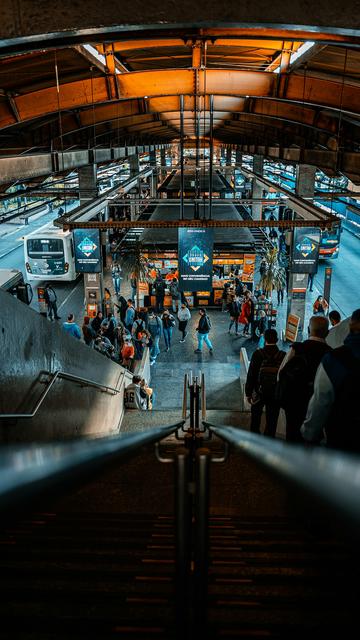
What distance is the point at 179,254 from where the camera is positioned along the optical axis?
424 inches

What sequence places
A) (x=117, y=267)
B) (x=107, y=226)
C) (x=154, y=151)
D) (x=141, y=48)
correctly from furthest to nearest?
(x=154, y=151) > (x=117, y=267) > (x=107, y=226) > (x=141, y=48)

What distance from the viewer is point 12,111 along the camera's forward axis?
8.20 m

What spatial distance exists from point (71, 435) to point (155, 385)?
721 cm

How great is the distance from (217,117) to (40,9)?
13.0 m

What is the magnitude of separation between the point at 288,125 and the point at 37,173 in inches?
309

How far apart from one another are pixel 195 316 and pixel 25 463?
57.9 feet

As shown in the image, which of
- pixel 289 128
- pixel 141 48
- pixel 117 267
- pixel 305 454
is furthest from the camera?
pixel 117 267

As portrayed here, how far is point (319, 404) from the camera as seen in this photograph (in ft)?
9.90

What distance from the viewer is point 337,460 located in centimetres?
107

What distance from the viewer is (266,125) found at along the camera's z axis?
13984 mm

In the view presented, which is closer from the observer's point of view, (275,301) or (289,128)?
(289,128)

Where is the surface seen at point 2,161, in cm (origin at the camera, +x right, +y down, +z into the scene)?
(-226, -202, 647)

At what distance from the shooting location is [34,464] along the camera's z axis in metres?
1.13

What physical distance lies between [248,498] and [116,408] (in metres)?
4.57

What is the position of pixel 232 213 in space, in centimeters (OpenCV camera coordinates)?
(182, -368, 1756)

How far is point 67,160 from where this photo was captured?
957cm

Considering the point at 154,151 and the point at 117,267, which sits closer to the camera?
the point at 117,267

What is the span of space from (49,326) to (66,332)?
2.33 ft

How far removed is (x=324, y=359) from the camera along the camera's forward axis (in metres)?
2.95

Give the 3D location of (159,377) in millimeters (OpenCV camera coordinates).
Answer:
(-534, 1498, 13227)

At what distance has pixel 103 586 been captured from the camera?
1960 millimetres

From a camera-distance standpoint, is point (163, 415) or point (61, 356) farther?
point (163, 415)
